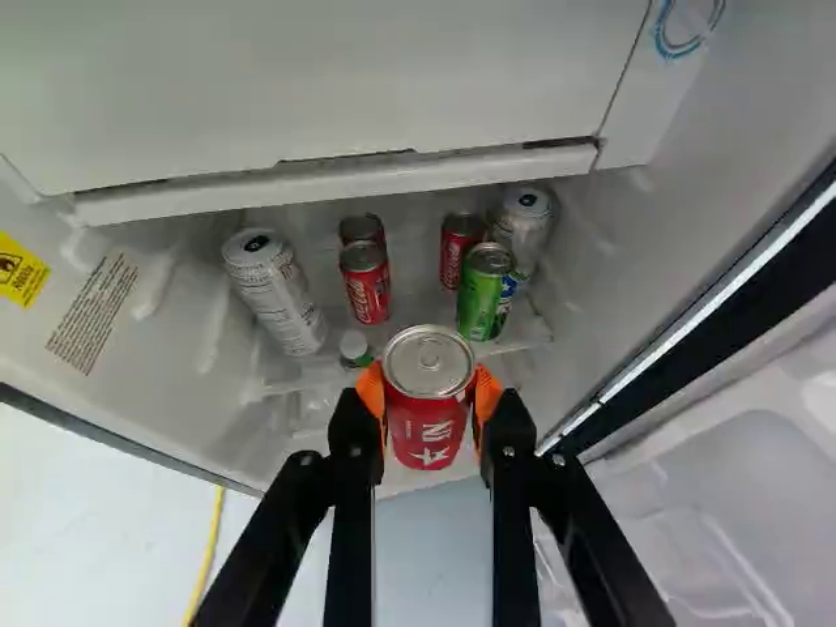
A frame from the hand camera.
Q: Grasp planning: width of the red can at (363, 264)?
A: 2.0 in
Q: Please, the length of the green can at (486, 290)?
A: 4.7 in
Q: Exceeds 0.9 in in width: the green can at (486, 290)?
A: Yes
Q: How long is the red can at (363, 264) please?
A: 4.3 in
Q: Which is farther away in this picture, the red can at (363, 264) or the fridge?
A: The red can
